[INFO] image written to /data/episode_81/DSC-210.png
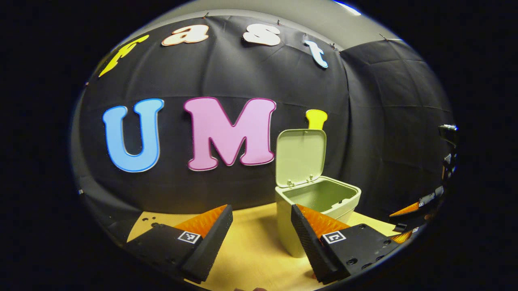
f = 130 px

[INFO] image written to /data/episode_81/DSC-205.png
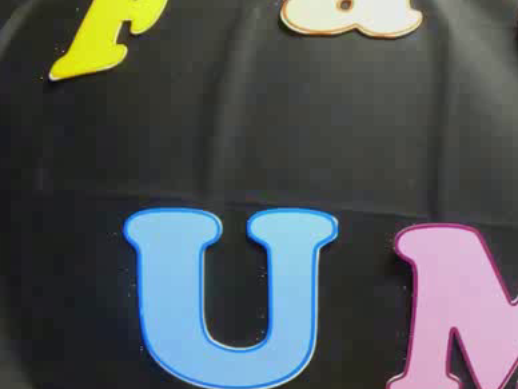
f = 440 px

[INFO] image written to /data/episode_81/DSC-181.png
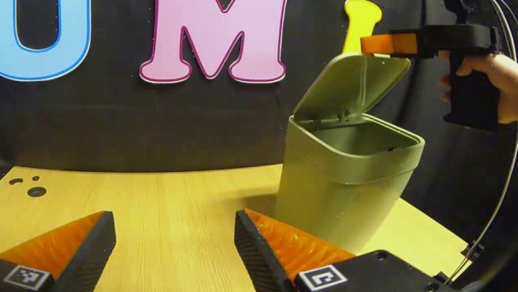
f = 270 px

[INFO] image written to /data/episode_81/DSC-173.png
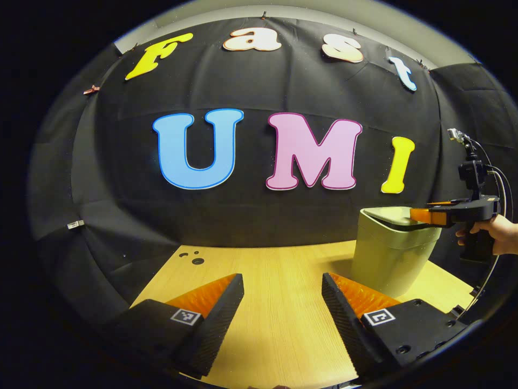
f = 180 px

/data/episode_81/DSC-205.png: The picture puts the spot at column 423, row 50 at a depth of 24.5 inches.
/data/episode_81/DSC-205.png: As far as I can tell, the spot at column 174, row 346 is 24.0 inches from the camera.
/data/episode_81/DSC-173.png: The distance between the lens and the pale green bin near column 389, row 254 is 11.2 inches.
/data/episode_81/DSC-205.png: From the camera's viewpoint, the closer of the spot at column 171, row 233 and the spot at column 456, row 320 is the spot at column 456, row 320.
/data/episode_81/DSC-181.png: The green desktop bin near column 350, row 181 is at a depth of 14.0 inches.
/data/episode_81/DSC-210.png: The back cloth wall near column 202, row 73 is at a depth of 14.7 inches.
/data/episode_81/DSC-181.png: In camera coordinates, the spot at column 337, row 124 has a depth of 21.3 inches.
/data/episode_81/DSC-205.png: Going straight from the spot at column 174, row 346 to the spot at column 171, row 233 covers 7.6 inches.
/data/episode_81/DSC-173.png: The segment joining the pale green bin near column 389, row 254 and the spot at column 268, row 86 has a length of 26.4 inches.
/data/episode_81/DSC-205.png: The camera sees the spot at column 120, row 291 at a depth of 25.4 inches.
